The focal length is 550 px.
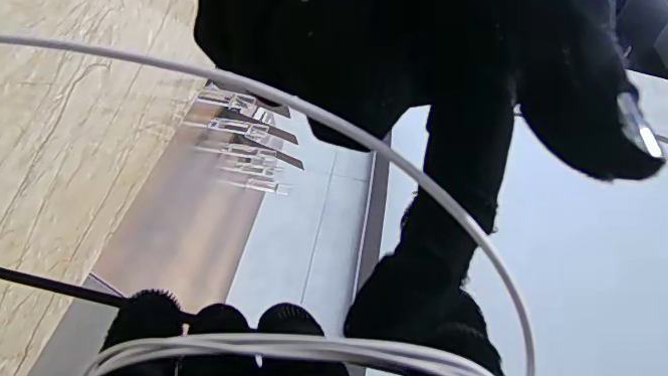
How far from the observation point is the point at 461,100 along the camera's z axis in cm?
15.2

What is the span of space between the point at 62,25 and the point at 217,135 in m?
0.53

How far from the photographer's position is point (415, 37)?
6.00 inches

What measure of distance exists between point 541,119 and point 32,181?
0.38m

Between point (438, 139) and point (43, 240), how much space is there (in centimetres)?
38.0

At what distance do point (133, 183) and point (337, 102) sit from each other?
499 millimetres

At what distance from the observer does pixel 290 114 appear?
0.99 meters

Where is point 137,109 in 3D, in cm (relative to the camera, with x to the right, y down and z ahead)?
(-20.4, -8.2, 55.2)

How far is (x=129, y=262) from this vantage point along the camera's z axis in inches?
25.29

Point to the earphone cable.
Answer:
[306, 352]

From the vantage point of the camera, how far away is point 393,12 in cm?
15.3

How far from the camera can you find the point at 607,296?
824mm

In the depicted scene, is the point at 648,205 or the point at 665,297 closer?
the point at 665,297

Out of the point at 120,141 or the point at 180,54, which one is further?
the point at 180,54

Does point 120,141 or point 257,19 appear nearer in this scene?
point 257,19

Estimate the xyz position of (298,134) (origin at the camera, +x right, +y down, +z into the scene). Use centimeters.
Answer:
(-6.2, -9.5, 94.5)

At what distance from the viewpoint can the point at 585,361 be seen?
2.399 ft

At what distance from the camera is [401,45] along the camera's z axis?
155 millimetres
